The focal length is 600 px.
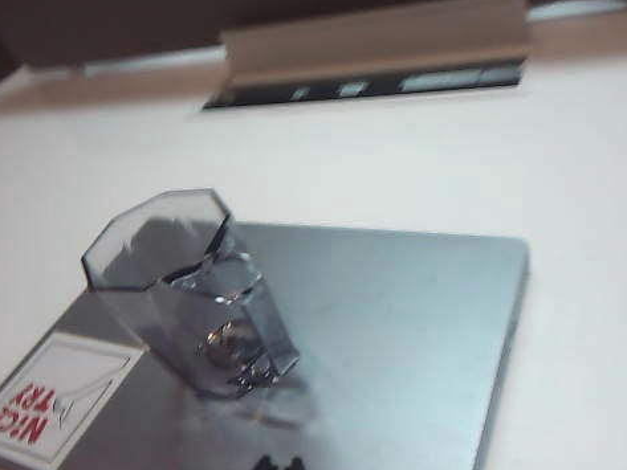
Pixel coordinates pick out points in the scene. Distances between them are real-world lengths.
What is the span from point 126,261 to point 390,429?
16.4cm

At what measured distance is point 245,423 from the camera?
33.5cm

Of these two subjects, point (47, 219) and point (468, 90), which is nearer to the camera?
point (468, 90)

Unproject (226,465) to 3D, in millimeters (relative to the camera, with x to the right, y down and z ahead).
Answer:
(-46, 122, 318)

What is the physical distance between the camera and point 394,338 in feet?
1.143

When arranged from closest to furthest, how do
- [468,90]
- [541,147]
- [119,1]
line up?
[541,147], [468,90], [119,1]

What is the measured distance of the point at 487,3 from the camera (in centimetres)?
60.9

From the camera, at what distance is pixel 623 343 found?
1.055 ft

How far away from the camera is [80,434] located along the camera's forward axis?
14.38 inches

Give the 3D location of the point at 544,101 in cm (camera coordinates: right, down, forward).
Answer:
(20.2, -11.7, 52.4)

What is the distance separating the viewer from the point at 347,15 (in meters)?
0.684

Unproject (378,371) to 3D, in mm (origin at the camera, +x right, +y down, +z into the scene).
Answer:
(36, 76, 334)

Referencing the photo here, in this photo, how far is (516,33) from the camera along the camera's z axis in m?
0.616

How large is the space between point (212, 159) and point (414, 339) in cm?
35.4

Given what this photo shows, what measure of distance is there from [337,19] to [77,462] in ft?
1.733

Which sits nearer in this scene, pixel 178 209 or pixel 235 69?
pixel 178 209

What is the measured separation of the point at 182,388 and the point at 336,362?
0.318ft

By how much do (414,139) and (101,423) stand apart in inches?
13.45

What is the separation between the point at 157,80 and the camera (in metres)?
0.854

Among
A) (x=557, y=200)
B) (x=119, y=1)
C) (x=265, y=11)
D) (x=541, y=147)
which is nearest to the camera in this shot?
(x=557, y=200)

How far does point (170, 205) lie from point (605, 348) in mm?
249

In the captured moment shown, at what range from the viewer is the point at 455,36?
644 millimetres
